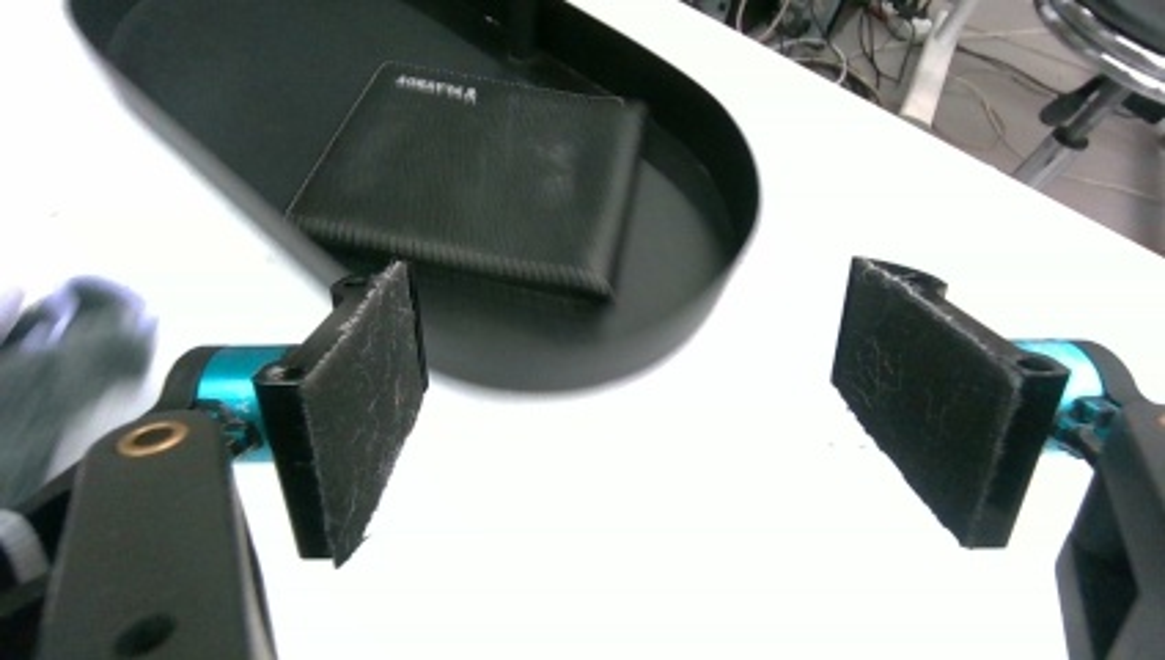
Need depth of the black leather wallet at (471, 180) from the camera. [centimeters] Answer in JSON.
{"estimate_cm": 21.2}
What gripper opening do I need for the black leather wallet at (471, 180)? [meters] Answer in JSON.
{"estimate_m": 0.110}
